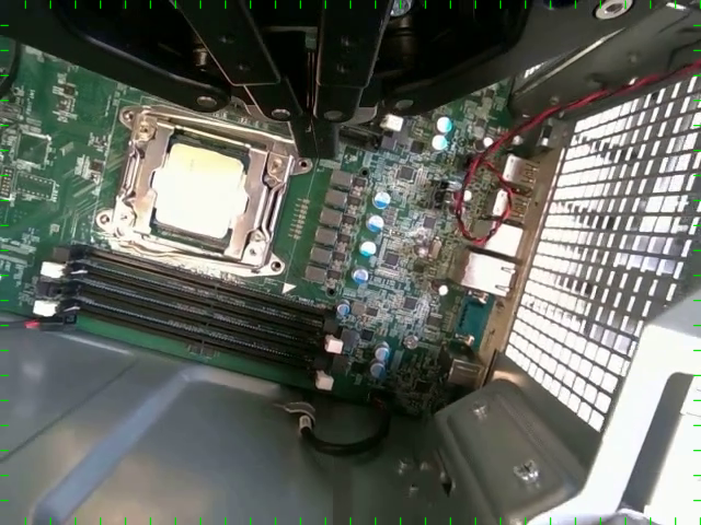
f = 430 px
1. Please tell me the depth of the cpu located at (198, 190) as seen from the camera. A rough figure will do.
9 in.
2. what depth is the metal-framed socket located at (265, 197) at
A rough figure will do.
9 in.
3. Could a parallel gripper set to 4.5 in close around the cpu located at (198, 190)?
Yes.
